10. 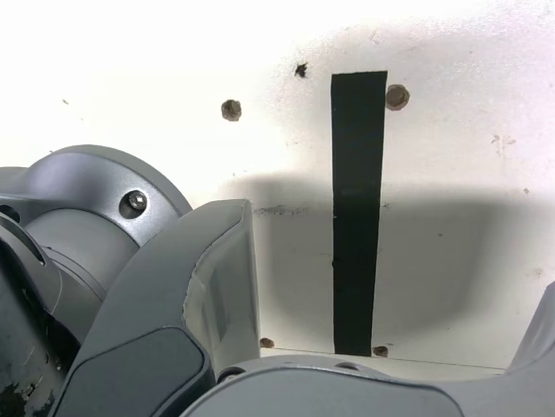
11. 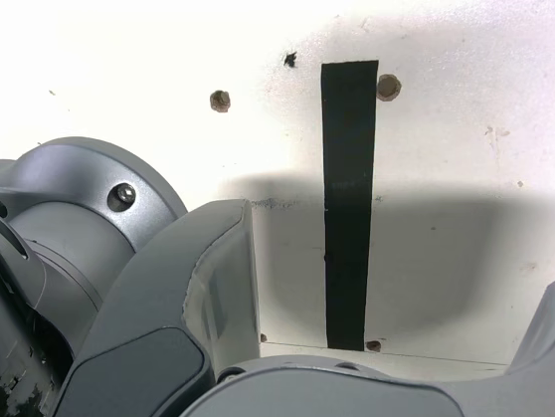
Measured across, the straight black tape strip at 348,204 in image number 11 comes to 20 millimetres.
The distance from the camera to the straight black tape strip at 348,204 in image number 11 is 170 millimetres.
